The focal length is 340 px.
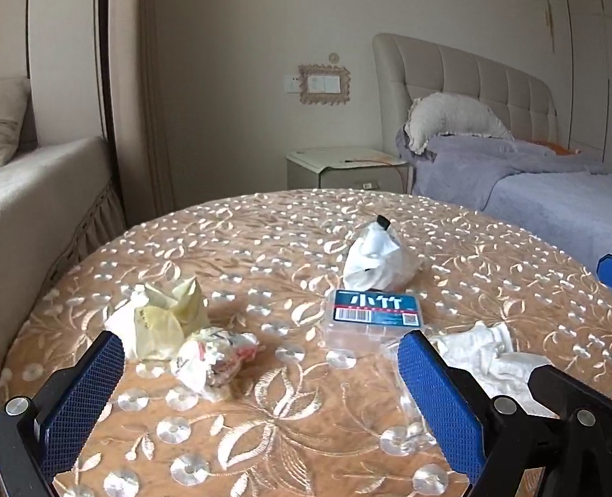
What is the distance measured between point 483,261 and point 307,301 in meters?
0.262

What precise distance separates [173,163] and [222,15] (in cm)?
71.5

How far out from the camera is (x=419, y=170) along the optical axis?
1417 mm

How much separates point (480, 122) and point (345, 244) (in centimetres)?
155.4

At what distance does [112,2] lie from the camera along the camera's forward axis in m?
0.655

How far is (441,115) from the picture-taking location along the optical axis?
144.1 centimetres

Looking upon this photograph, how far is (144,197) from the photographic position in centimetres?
93.3

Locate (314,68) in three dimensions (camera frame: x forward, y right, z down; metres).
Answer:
(1.453, 0.063, -0.853)

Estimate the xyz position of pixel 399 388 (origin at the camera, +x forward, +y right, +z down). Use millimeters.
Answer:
(241, 75, 107)

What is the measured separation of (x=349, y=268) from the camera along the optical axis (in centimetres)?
31.8

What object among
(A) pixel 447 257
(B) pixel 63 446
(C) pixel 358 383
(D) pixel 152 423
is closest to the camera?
(B) pixel 63 446

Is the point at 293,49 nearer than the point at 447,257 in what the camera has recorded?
No

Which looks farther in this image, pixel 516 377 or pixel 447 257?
pixel 447 257

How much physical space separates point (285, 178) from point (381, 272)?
1.383 metres

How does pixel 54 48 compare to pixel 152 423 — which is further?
pixel 54 48

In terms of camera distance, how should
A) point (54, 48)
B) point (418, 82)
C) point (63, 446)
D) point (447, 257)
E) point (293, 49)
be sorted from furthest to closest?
1. point (418, 82)
2. point (293, 49)
3. point (54, 48)
4. point (447, 257)
5. point (63, 446)

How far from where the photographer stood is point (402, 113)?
1505 mm

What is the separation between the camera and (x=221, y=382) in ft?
0.703

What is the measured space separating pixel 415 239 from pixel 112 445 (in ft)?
1.477

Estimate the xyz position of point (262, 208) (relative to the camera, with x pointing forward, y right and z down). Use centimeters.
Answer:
(58.9, -7.5, -7.1)

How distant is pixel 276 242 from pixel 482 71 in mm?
2054

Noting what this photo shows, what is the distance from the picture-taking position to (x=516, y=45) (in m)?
1.834

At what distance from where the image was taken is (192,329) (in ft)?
0.849
